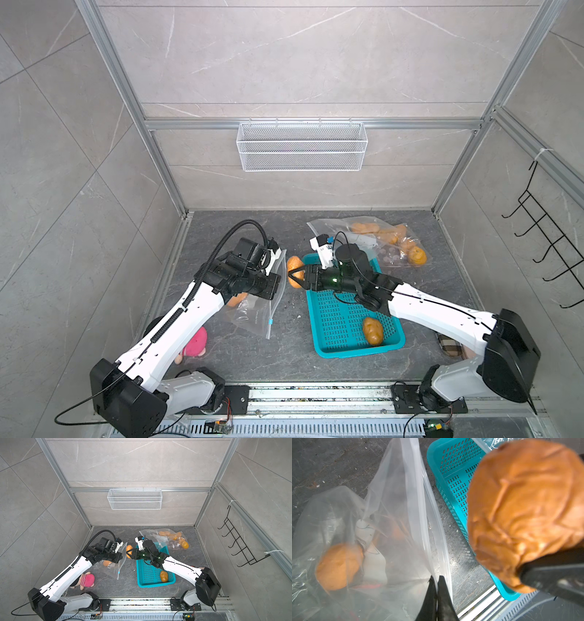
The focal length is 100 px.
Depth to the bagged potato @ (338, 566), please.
About 21.8 cm.
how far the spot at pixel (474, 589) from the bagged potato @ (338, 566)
About 35.5 cm.
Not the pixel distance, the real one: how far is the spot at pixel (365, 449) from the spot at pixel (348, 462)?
About 5.1 cm.
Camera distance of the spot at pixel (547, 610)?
About 37.9 cm.
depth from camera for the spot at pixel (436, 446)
About 19.6 cm.
